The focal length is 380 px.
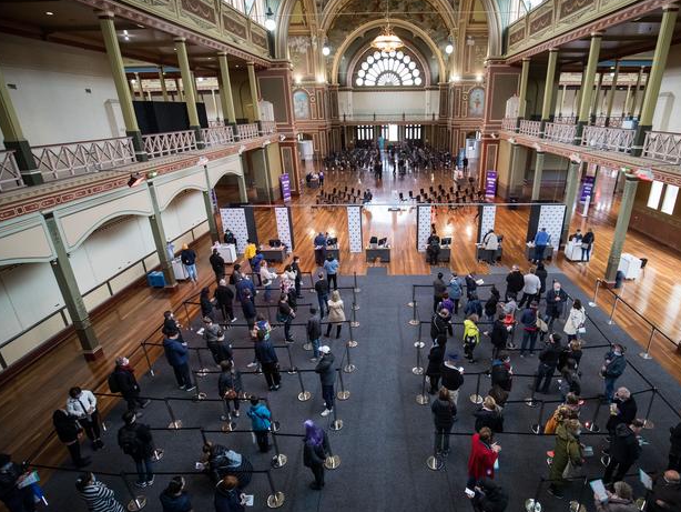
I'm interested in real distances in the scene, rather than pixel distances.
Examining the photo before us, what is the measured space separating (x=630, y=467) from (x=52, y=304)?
13.8 m

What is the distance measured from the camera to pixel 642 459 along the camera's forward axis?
6.36m

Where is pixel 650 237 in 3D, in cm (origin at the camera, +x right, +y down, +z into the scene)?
(1335, -81, 1589)

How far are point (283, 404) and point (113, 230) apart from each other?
9260 millimetres

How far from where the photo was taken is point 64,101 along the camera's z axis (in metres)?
12.2

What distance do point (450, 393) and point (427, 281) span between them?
631cm

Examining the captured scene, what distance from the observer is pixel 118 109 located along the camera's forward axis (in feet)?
49.3

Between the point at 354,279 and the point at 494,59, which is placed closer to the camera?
the point at 354,279

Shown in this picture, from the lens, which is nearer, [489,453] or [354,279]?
[489,453]

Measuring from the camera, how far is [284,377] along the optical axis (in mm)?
8819

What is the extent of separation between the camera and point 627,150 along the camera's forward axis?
11341 millimetres

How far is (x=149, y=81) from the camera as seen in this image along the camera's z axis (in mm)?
29518

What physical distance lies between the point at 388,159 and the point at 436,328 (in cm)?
3195

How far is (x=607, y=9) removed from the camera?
11549 millimetres

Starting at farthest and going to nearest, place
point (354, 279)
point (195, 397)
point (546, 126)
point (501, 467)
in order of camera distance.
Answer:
1. point (546, 126)
2. point (354, 279)
3. point (195, 397)
4. point (501, 467)

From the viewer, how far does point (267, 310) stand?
36.4 feet

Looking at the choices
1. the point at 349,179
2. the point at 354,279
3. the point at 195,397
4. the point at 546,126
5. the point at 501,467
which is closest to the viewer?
the point at 501,467

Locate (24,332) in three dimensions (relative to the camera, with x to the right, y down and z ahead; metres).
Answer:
(-8.02, 1.95, 9.70)

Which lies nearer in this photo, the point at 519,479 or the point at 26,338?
the point at 519,479

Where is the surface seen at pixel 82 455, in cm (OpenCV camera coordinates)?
(-485, 376, 717)

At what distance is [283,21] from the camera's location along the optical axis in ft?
73.4

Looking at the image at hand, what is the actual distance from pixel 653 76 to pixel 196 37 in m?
14.7

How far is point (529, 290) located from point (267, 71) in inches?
801
